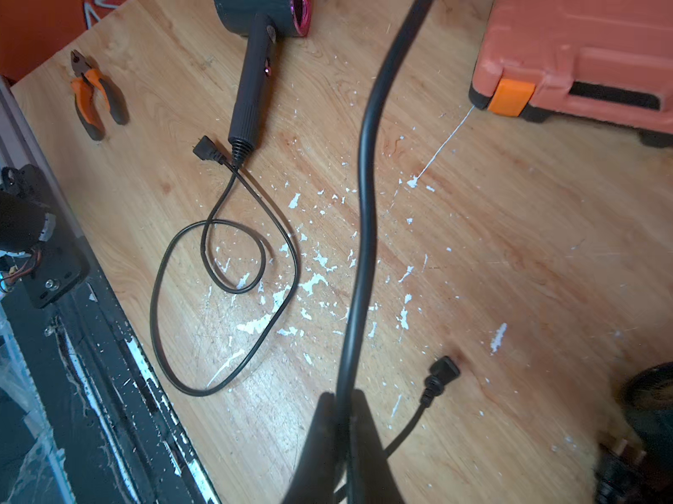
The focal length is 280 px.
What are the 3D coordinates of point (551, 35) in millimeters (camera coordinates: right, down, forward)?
(221, -207, 280)

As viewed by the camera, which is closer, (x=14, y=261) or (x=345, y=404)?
(x=345, y=404)

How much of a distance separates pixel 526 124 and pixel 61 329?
1.933ft

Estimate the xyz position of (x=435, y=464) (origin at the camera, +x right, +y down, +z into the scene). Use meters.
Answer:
(0.089, 0.178, 0.255)

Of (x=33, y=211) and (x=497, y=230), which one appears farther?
(x=33, y=211)

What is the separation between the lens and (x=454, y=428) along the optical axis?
0.26 metres

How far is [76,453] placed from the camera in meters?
0.30

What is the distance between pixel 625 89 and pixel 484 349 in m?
0.29

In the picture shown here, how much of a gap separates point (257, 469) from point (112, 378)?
18.9 centimetres

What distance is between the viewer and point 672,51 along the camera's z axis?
256 mm

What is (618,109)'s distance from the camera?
26.8 centimetres

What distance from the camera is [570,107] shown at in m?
0.28

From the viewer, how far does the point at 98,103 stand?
42.7 cm

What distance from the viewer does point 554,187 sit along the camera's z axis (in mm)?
298

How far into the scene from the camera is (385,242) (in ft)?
1.02

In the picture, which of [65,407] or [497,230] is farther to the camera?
[65,407]

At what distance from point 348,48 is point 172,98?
0.26m
